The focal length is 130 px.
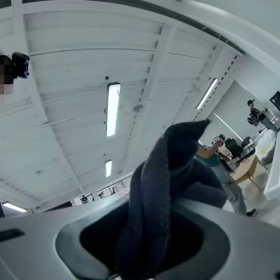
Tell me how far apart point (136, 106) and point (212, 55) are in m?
2.77

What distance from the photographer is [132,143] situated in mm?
4127

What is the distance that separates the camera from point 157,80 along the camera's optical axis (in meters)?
2.44

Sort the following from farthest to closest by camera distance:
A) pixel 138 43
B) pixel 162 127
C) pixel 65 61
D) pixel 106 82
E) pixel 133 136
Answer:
1. pixel 162 127
2. pixel 133 136
3. pixel 106 82
4. pixel 138 43
5. pixel 65 61

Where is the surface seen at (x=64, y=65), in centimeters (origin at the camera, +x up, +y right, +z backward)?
(102.1, -105.3, -148.1)

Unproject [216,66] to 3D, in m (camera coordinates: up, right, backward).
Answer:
(2.429, 2.568, -3.513)

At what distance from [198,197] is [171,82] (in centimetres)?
337.8

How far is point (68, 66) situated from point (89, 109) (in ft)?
3.09

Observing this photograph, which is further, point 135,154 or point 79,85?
point 135,154

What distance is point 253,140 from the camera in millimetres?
4313

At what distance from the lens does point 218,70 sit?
3744 millimetres

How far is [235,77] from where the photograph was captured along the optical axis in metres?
4.06

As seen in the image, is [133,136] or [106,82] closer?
[106,82]

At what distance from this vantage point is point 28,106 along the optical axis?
1571 millimetres

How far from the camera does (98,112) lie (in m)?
2.54

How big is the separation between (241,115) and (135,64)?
16.326 feet

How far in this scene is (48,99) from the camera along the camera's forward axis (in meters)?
1.72

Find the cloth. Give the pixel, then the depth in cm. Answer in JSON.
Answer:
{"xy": [158, 196], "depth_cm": 7.6}
